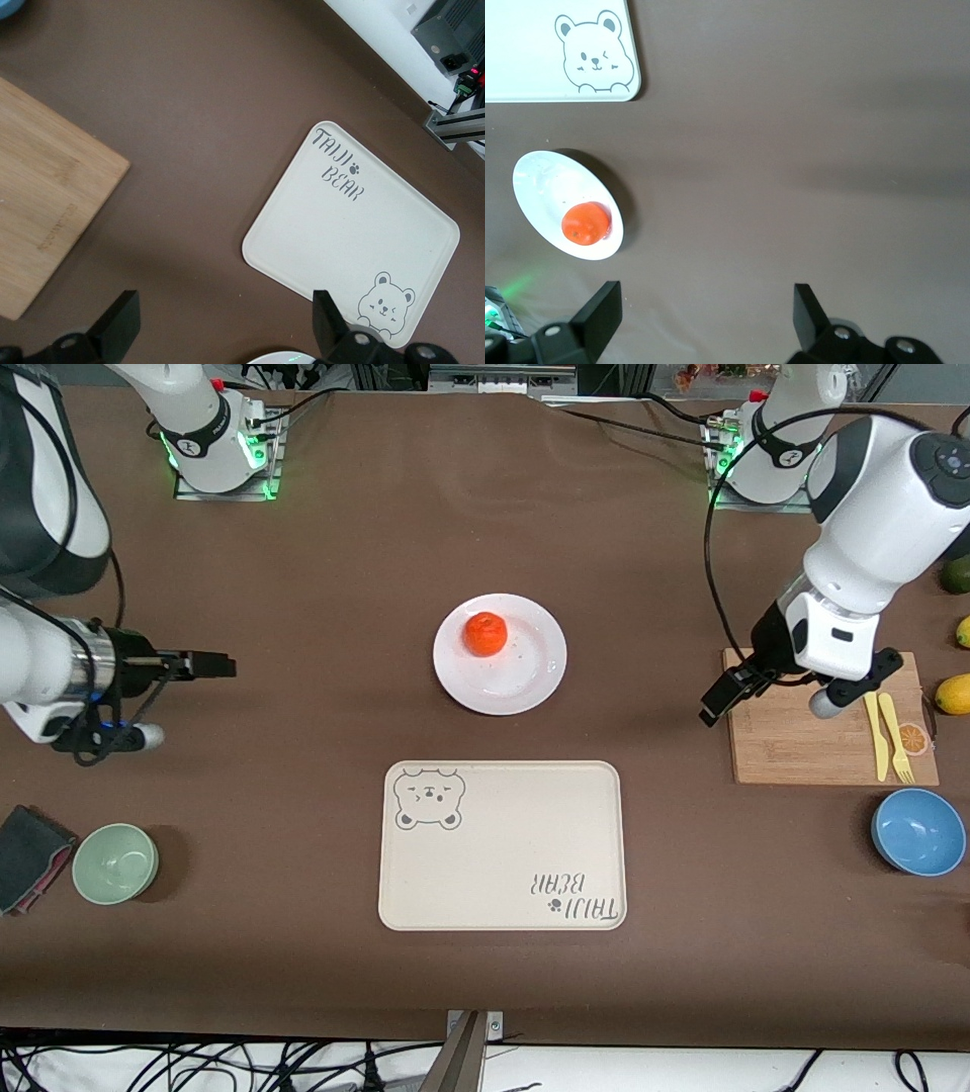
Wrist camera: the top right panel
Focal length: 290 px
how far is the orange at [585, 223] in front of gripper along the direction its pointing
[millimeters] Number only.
330
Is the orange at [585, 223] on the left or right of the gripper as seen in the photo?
left
